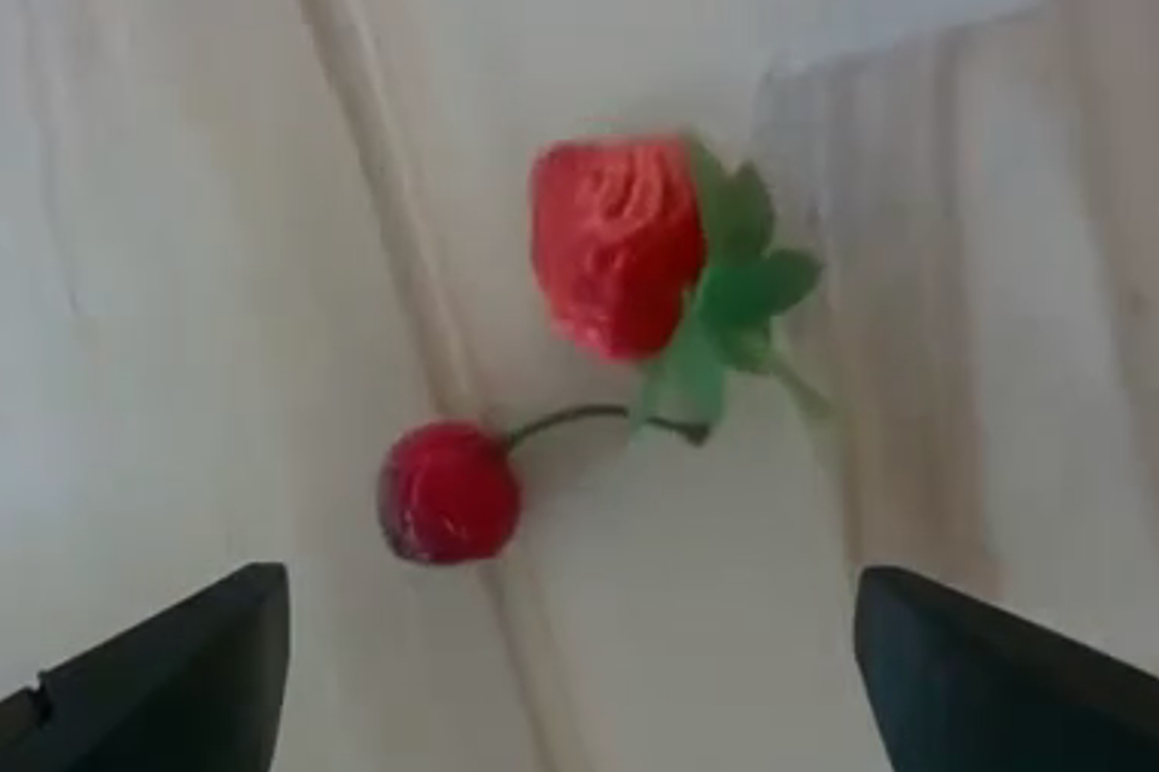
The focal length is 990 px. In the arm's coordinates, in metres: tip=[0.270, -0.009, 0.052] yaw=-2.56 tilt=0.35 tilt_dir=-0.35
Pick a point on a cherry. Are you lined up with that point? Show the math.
Cherry: at (451, 496)
Spot straight below the gripper: (618, 533)
Offset right in the image: about -0.023 m
Offset up in the image: about 0.007 m
Image right, in the arm's axes = (cos(yaw), sin(yaw)) = (cos(-2.56), sin(-2.56)) = (-0.836, -0.549)
Image up, in the arm's axes = (-sin(yaw), cos(yaw)) = (0.549, -0.836)
Move = offset right * image right + offset up * image up = -0.023 * (-0.836, -0.549) + 0.007 * (0.549, -0.836) = (0.023, 0.007) m
Target = tip + move = (0.270, -0.009) + (0.023, 0.007) = (0.293, -0.002) m
Length of the move = sqrt(0.023^2 + 0.007^2) = 0.024 m
Lined up (within 0.02 m)? 0.024 >= 0.02, so no
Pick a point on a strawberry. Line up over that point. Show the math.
Strawberry: at (637, 244)
Spot straight below the gripper: (618, 533)
Offset right in the image: about 0.004 m
Offset up in the image: about 0.041 m
Image right, in the arm's axes = (cos(yaw), sin(yaw)) = (cos(-2.56), sin(-2.56)) = (-0.836, -0.549)
Image up, in the arm's axes = (-sin(yaw), cos(yaw)) = (0.549, -0.836)
Move = offset right * image right + offset up * image up = 0.004 * (-0.836, -0.549) + 0.041 * (0.549, -0.836) = (0.019, -0.036) m
Target = tip + move = (0.270, -0.009) + (0.019, -0.036) = (0.289, -0.045) m
Length of the move = sqrt(0.019^2 + (-0.036)^2) = 0.041 m
Already lined up (within 0.02 m)? 0.041 >= 0.02, so no
